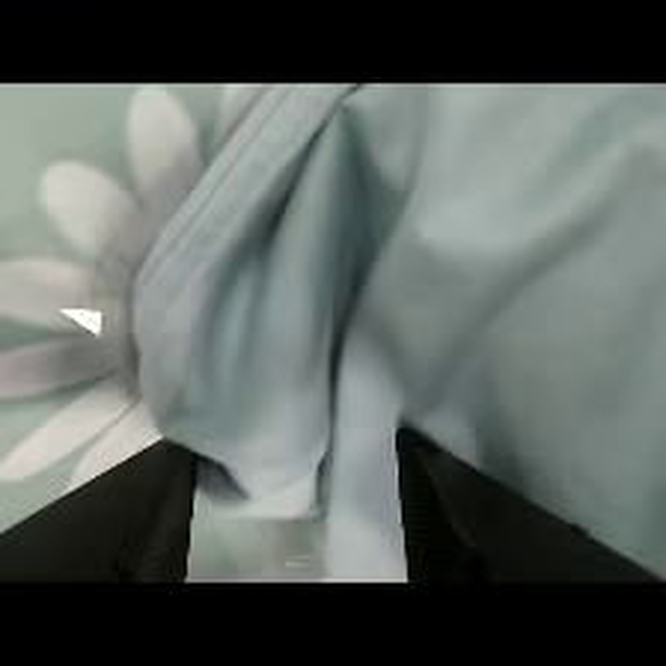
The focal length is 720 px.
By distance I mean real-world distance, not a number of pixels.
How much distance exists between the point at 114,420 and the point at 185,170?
0.063 metres

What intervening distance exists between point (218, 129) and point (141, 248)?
2.9cm

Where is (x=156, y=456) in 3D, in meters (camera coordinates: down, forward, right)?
(0.016, 0.101, -0.022)

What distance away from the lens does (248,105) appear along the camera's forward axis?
0.146 meters

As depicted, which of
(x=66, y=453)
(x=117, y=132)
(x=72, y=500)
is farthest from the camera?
(x=66, y=453)

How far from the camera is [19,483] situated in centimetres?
16.3

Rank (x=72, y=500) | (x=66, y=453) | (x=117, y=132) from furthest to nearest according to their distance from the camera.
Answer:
(x=66, y=453) → (x=117, y=132) → (x=72, y=500)

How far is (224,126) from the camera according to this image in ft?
0.477

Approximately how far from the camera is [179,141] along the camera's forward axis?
14.1 cm

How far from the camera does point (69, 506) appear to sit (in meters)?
0.081

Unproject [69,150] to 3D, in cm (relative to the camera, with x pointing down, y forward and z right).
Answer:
(-3.5, 12.8, -4.3)

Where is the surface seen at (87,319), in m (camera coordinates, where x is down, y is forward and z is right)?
(-0.005, 0.150, -0.047)

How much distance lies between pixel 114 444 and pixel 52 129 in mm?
81

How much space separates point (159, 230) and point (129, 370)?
3.5cm

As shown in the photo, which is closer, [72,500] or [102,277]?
[72,500]

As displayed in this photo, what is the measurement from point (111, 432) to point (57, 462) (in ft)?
0.045

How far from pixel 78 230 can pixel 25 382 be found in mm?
35

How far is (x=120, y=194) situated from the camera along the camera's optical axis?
0.456 feet

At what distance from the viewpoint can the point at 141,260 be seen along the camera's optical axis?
0.151 metres

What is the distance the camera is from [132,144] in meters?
0.135

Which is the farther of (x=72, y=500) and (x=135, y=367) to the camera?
(x=135, y=367)

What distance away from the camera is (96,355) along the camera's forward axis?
0.156 meters

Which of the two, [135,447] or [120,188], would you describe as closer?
[120,188]
